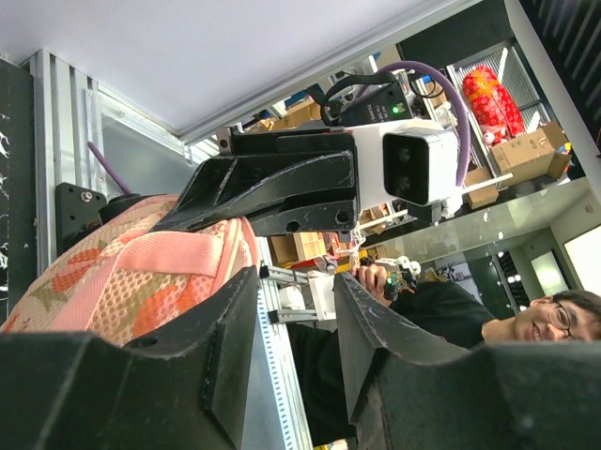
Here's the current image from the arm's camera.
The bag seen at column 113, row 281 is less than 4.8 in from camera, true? no
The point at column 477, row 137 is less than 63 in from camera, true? no
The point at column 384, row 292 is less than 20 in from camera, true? no
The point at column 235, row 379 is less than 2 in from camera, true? no
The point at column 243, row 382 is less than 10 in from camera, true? yes
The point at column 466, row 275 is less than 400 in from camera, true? yes
